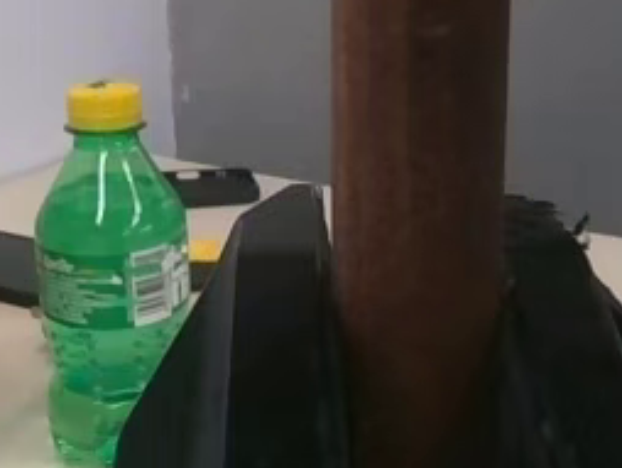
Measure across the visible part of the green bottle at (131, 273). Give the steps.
Physical size ≈ 5.9 cm
Endpoints: (39, 282), (188, 268)
Size in the image = sqrt((188 - 39)^2 + (282 - 268)^2) = 150 px
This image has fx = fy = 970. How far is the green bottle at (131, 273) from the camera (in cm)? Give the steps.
Distance from the camera = focal length * physical size / size in the image = 970 * 5.9 / 150 = 38.2 cm
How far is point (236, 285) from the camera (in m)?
0.07
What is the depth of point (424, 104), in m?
0.07
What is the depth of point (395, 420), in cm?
6.9
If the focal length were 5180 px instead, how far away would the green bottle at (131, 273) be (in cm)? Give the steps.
Distance from the camera = focal length * physical size / size in the image = 5180 * 5.9 / 150 = 203.7 cm
